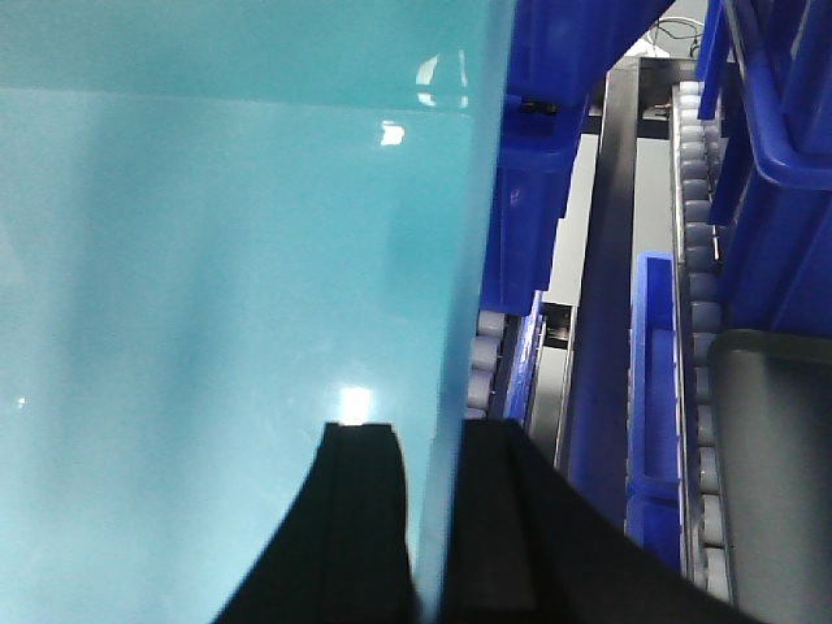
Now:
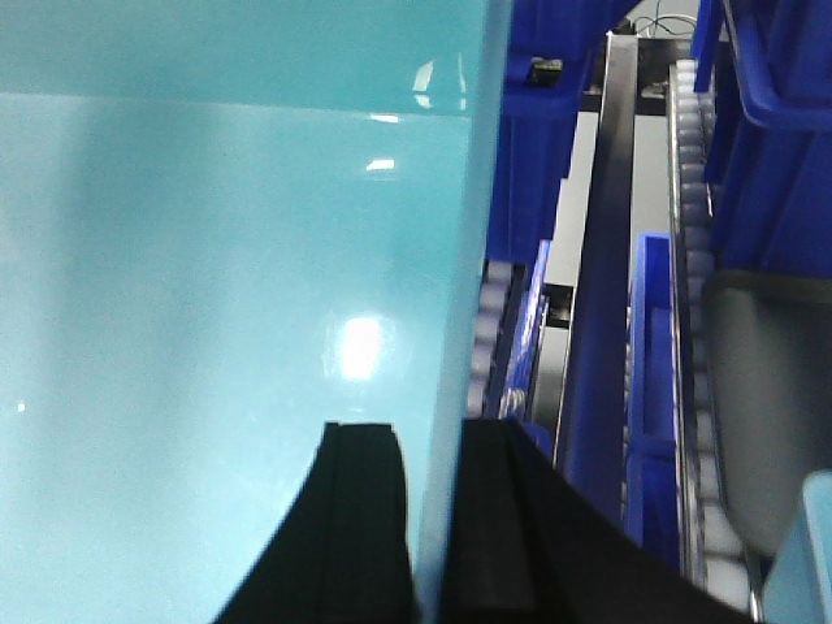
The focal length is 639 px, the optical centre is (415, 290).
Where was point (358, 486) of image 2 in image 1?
on the gripper
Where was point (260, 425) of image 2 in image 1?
[240, 482]
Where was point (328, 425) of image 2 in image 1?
on the gripper
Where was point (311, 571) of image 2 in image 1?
on the gripper
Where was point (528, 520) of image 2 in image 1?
on the gripper
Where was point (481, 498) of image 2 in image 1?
on the gripper
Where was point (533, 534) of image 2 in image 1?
on the gripper
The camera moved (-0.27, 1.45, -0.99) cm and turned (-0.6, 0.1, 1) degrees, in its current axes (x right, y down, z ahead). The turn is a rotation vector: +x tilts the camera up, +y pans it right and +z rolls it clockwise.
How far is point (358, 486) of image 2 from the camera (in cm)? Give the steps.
In image 1: it moves with the camera, so can't triangulate
Depth by eye ≈ 9.5 cm
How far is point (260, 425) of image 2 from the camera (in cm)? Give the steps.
In image 1: (240, 482)
Lens distortion: small
Corrected for the turn = (240, 482) rotated by (0.6, -0.1, -1) degrees = (243, 478)
Disparity in y = 478 − 425 = 53 px
Pixels from centre = 478 − 290 = 188 px
Depth = (focal length × move down − pixels from centre × move ahead) ÷ disparity = (639 × 1.45 − 188 × (-0.99)) ÷ 53 = (926.55 − (-186.12)) ÷ 53 = 1112.67 ÷ 53 = 21.0 cm
